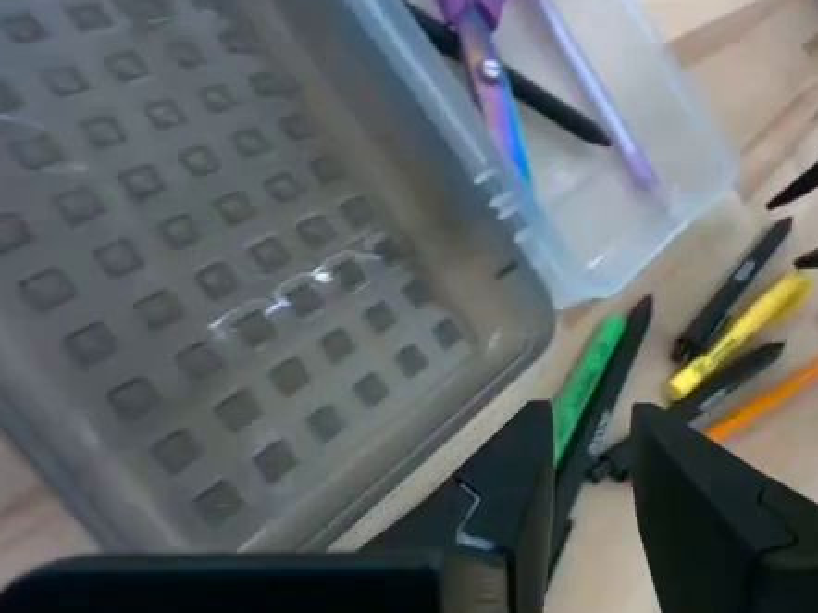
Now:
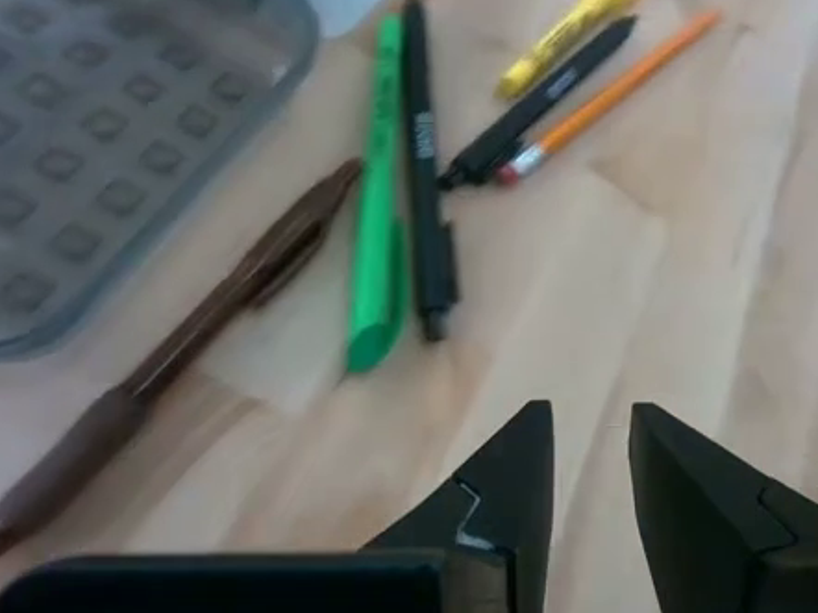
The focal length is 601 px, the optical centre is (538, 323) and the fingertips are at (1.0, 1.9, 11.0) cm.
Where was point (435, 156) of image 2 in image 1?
[596, 452]
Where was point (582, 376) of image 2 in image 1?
out of view
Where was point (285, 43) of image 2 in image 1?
[525, 317]
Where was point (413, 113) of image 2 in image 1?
[598, 411]
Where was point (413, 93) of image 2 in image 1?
[605, 390]
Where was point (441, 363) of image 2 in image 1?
out of view
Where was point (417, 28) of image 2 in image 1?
[637, 327]
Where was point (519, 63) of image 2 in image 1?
[685, 372]
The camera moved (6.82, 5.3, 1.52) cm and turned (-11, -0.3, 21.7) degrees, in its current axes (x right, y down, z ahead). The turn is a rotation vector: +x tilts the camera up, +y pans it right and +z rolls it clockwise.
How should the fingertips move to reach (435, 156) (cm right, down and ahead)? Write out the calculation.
Match in image 1: (596, 452)
Lens distortion: small
Without the rotation = (596, 452) rotated by (11, 0.3, -21.7) degrees = (619, 307)
Disparity in x = 619 − 435 = 184 px
Pixels from centre = 619 − 538 = 81 px
Depth = (focal length × move right − pixels from centre × move ahead) ÷ disparity = (601 × 6.82 − 81 × 1.52) ÷ 184 = (4098.82 − 123.12) ÷ 184 = 3975.7 ÷ 184 = 21.6 cm
Right of the camera = (x − centre x) × depth ÷ focal length = (435 − 538) × 21.6 ÷ 601 = -3.7 cm
Down from the camera = (y − centre y) × depth ÷ focal length = (156 − 323) × 21.6 ÷ 601 = -6.0 cm
From the fingertips = (right, down, depth) − fingertips = (-3.7, -6.0, 21.6) − (1.0, 1.9, 11.0) = (-4.7, -7.9, 10.6) cm
Between the fingers? no
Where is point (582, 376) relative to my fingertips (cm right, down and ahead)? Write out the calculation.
Match in image 1: out of view, so can't triangulate
Depth by eye ≈ 21.6 cm
Right of the camera = (x − centre x) × depth ÷ focal length = (582 − 538) × 21.6 ÷ 601 = 1.6 cm
Down from the camera = (y − centre y) × depth ÷ focal length = (376 − 323) × 21.6 ÷ 601 = 1.9 cm
From the fingertips = (right, down, depth) − fingertips = (1.6, 1.9, 21.6) − (1.0, 1.9, 11.0) = (0.6, 0.0, 10.6) cm
Between the fingers? no
